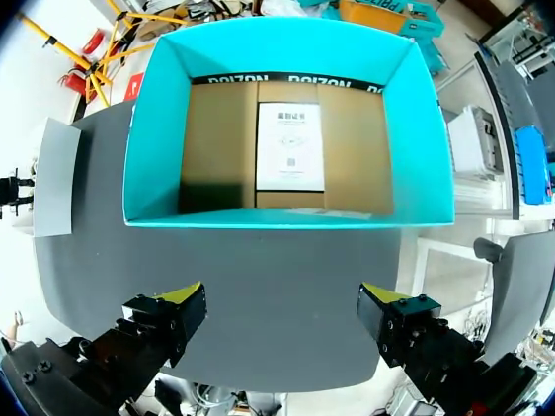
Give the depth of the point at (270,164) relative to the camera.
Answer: 0.351 m
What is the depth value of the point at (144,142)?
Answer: 0.229 m
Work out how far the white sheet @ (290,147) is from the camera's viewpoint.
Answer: 0.351 m
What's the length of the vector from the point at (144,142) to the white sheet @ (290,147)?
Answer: 0.235 m
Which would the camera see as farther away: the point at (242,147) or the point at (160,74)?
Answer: The point at (242,147)
